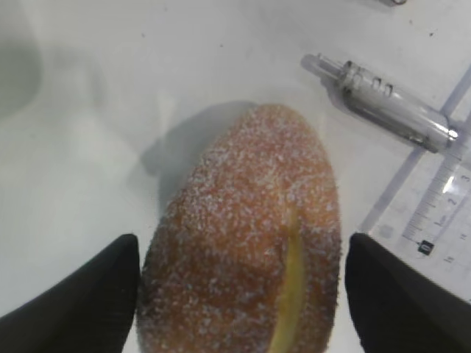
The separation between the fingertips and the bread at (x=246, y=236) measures 3 centimetres.
